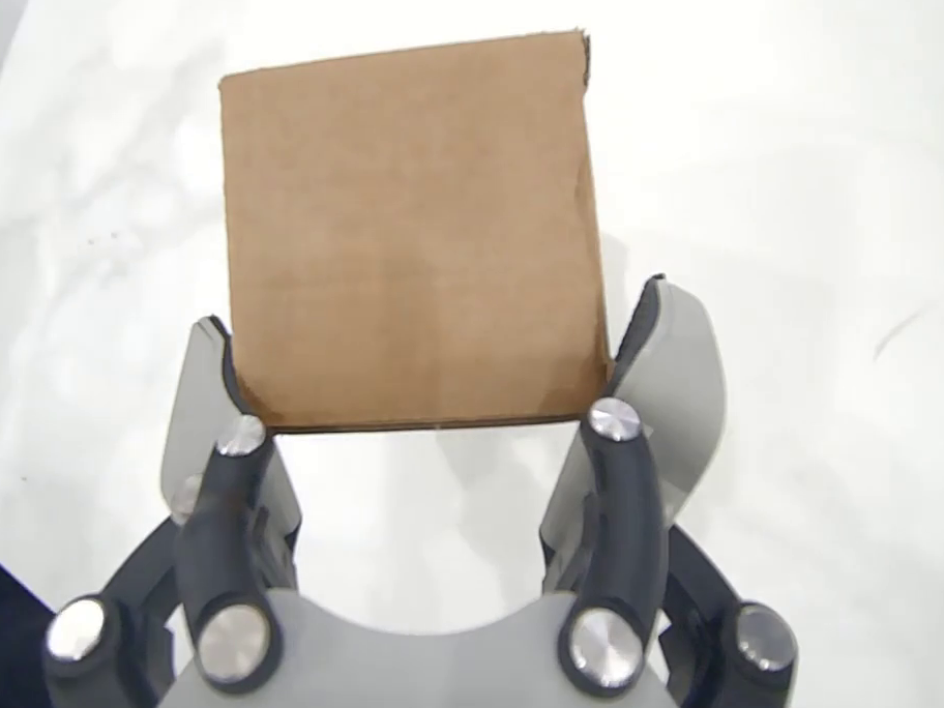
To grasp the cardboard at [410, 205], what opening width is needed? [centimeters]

8

